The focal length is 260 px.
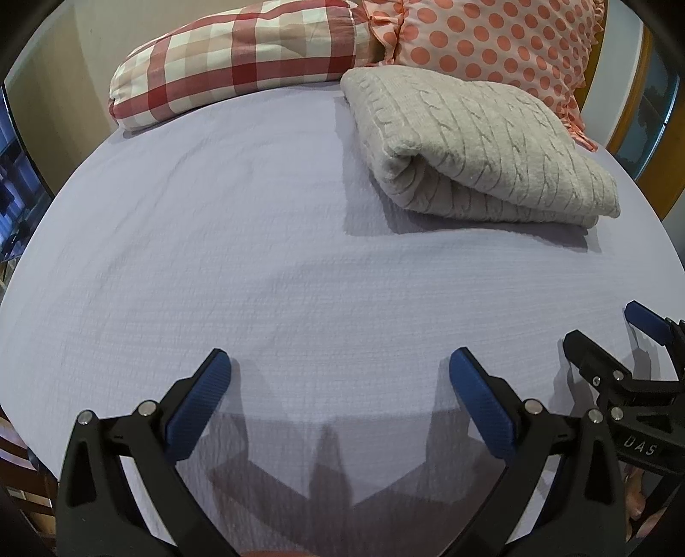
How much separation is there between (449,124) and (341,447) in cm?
16.8

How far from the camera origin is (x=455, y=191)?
14.3cm

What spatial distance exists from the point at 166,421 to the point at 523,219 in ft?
0.752

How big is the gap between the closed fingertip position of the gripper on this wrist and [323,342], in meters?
0.012

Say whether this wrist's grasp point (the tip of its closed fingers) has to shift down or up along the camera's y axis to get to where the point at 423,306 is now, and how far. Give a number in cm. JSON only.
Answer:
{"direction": "up", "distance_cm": 2.2}

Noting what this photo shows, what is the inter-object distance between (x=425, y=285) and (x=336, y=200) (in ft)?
0.269

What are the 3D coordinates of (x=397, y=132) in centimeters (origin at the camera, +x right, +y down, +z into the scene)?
(2.9, -7.7, 11.8)

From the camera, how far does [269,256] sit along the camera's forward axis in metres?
0.150

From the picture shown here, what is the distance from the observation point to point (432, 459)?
94mm

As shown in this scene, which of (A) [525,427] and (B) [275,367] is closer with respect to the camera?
(A) [525,427]

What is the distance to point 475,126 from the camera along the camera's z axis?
11.8 centimetres

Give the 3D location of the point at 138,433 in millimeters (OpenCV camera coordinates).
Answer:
(-60, 45, 50)

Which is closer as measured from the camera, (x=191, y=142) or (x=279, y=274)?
(x=279, y=274)

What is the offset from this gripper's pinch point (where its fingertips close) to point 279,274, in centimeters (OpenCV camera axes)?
(-3.4, -3.9, 1.3)

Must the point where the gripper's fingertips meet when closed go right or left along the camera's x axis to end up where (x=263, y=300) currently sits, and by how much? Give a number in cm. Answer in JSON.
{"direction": "left", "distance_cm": 4.1}

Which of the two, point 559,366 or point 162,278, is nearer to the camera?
point 559,366

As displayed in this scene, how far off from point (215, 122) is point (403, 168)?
9.33 inches

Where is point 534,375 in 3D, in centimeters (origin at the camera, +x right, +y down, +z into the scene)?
(10.6, 5.1, 10.9)

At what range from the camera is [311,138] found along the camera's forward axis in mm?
206

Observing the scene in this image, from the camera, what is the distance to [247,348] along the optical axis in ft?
0.403

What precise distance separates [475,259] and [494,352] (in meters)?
0.058

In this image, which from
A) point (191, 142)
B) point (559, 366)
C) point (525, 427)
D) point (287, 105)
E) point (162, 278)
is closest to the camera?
point (525, 427)

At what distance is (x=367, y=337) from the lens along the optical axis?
12.5cm

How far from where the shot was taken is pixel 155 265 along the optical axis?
0.146m

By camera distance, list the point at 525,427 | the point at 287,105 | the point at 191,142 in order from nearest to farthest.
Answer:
the point at 525,427 < the point at 191,142 < the point at 287,105

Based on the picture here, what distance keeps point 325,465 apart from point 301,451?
12 mm

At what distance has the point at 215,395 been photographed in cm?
9.4
